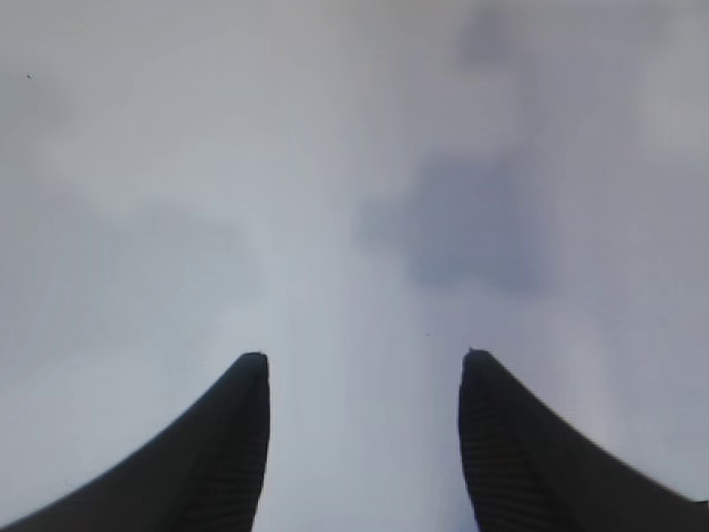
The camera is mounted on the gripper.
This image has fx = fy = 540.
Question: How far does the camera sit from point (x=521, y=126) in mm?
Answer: 274mm.

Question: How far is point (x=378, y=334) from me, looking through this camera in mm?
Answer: 263mm.

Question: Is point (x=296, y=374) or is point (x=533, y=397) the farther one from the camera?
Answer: Point (x=296, y=374).

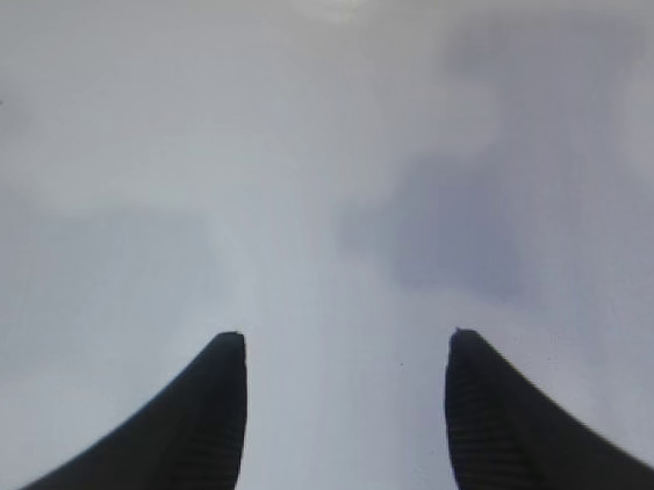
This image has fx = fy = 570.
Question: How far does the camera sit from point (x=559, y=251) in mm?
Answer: 282mm.

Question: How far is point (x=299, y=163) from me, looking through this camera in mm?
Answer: 285mm.

